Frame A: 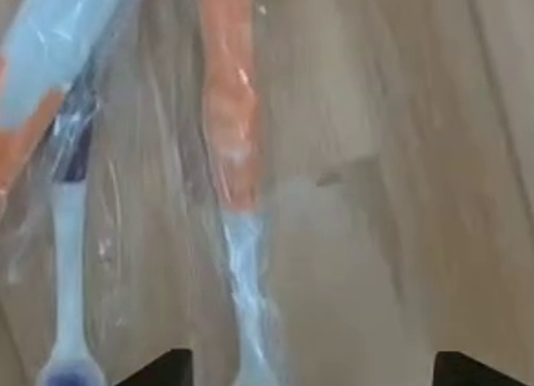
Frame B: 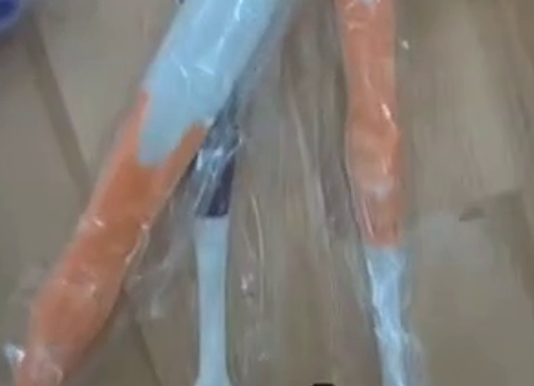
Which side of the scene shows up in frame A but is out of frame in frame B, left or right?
Right.
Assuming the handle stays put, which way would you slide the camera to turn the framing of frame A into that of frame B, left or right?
Left.
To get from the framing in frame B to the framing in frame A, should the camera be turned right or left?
Right.
